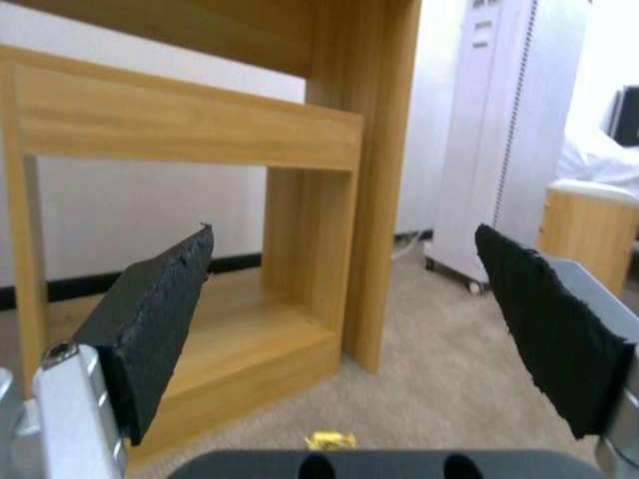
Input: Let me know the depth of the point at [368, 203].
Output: 0.818 m
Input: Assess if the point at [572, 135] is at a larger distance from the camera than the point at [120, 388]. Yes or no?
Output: Yes
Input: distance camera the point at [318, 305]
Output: 0.861 m
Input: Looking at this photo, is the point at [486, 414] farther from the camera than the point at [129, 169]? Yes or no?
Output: No
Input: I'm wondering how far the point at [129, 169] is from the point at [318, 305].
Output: 0.691 m
